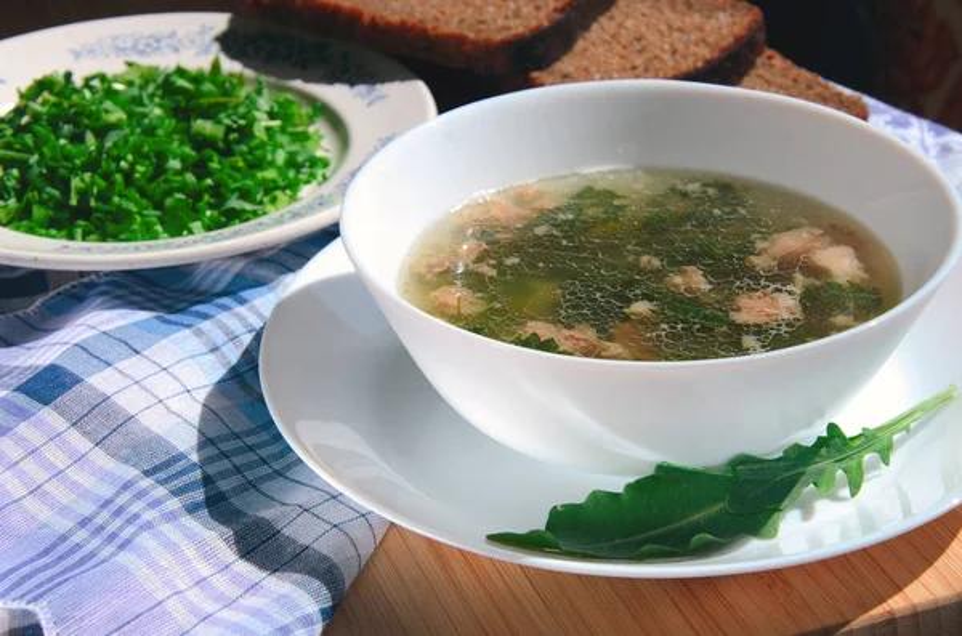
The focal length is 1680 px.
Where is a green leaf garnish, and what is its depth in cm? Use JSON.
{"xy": [712, 499], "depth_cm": 38.4}
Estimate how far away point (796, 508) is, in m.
0.39
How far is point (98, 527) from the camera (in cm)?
43.3
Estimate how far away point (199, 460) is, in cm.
45.0
